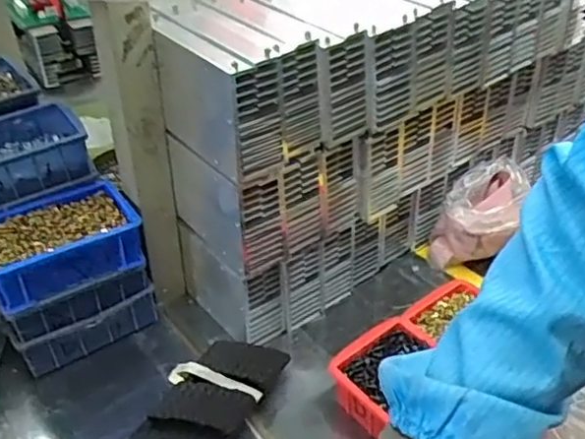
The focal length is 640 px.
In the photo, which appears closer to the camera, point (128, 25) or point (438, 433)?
point (438, 433)

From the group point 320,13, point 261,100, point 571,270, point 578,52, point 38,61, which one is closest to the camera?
point 571,270

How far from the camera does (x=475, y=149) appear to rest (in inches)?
30.82

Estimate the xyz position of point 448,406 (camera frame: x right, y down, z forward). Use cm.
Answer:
(9.2, 10.9, 37.0)

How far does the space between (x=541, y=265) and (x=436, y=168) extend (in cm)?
37.6

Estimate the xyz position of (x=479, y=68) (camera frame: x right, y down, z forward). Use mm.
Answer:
(202, -163, 681)

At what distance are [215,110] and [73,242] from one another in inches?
7.89

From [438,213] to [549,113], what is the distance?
0.747ft

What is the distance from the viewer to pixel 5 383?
0.68 m

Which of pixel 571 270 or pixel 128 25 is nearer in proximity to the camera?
pixel 571 270

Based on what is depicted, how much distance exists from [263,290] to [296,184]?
0.392 ft

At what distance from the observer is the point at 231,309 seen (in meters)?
0.67

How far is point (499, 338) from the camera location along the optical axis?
15.02 inches

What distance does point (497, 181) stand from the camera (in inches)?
29.42

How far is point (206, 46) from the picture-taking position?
52.2 cm

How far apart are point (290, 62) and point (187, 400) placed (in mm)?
315

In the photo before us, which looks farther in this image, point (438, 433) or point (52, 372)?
point (52, 372)

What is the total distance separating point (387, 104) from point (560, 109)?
1.258ft

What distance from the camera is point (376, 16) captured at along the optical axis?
0.73 meters

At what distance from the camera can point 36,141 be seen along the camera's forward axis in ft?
2.32

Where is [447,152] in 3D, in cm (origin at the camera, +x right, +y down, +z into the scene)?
(18.3, -7.9, 74.3)

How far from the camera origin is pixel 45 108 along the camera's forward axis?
70.8cm

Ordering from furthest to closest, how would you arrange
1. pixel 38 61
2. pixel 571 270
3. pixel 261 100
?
1. pixel 38 61
2. pixel 261 100
3. pixel 571 270
